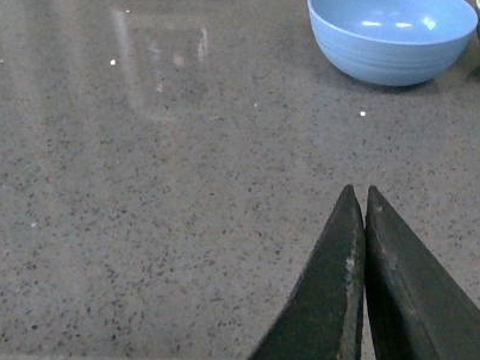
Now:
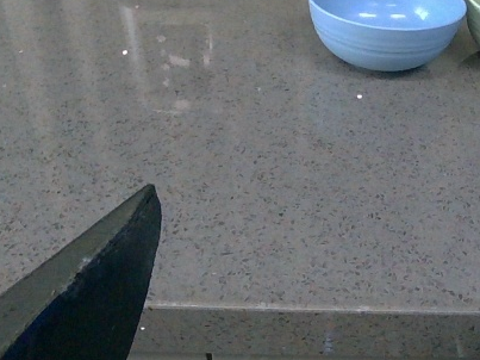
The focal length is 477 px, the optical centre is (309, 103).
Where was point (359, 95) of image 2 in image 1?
[362, 113]
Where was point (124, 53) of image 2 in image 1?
[112, 63]
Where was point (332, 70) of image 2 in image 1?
[334, 84]
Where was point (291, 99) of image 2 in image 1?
[289, 116]
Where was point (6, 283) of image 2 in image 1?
out of view
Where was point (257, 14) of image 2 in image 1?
[255, 21]
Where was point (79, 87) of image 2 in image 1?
[62, 102]
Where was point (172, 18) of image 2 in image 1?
[164, 24]
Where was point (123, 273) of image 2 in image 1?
on the gripper
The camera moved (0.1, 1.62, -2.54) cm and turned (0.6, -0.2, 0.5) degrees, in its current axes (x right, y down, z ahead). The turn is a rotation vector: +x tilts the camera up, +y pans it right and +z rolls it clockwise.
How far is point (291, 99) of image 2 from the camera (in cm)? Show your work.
Match in image 1: (289, 116)
Lens distortion: small
Without the rotation = (289, 116) rotated by (-0.6, 0.2, -0.5) degrees = (291, 121)
Shift in y = 121 - 99 = 22 px
Pixels from centre = 121 - 103 = 18 px
Depth = (focal length * move down - pixels from centre * move ahead) / shift = (477 * 1.62 - 18 * (-2.54)) / 22 = (772.74 - (-45.72)) / 22 = 818.46 / 22 = 37.2 cm
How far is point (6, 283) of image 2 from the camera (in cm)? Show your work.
Match in image 1: out of view, so can't triangulate
Depth ~ 22.4 cm
